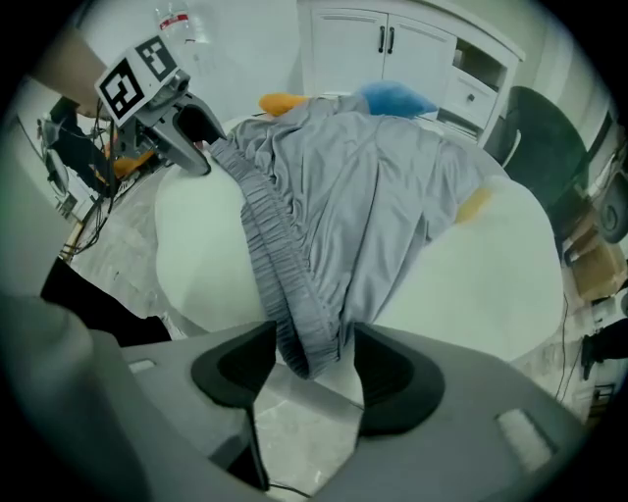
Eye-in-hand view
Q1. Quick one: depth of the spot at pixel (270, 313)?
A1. 104 millimetres.

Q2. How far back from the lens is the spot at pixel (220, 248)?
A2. 134 millimetres.

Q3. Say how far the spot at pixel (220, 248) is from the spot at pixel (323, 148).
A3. 144 millimetres.

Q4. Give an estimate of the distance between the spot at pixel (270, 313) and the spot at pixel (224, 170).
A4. 181 millimetres.

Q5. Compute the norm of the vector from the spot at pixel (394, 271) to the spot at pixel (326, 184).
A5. 89 millimetres.

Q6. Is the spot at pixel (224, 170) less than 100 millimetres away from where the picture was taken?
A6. Nope.

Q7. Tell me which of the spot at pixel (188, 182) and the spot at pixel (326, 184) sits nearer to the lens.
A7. The spot at pixel (326, 184).

